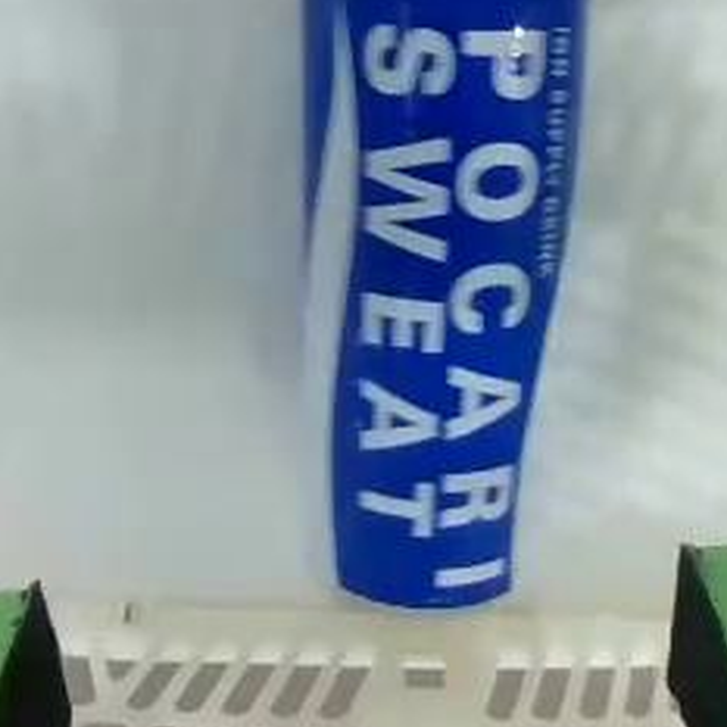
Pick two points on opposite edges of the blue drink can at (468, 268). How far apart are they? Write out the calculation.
Actual size ≈ 4.7 cm
Opposite edges: (310, 268), (560, 268)
Size in pixels = 560 - 310 = 250 px
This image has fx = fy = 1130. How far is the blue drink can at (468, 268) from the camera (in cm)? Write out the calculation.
Distance = focal length * actual size / size in pixels = 1130 * 4.7 / 250 = 21.2 cm
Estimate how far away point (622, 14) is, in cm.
22.3
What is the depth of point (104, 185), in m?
0.24
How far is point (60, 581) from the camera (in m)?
0.28
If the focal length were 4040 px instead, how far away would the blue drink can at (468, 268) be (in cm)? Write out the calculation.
Distance = focal length * actual size / size in pixels = 4040 * 4.7 / 250 = 76.0 cm
